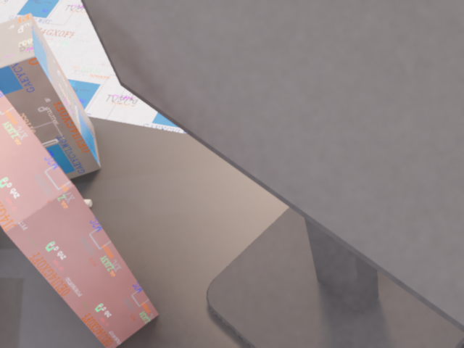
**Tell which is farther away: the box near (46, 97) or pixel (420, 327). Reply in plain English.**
Comparing the box near (46, 97) with pixel (420, 327), the object at greater depth is the box near (46, 97).

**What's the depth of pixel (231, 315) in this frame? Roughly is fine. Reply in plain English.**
The distance from the camera to pixel (231, 315) is 653mm.

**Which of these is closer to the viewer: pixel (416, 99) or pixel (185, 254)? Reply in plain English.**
Pixel (416, 99) and pixel (185, 254) differ in depth, and the closer of them is pixel (416, 99).

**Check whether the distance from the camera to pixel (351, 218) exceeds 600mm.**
no

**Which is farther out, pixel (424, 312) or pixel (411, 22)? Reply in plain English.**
In terms of distance to the camera, between pixel (424, 312) and pixel (411, 22) the larger belongs to pixel (424, 312).

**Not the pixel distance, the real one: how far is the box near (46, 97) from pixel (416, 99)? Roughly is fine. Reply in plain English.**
Between the box near (46, 97) and pixel (416, 99), the distance is 485mm.

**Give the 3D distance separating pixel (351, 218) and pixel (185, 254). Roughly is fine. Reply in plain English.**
The segment joining pixel (351, 218) and pixel (185, 254) has a length of 285mm.

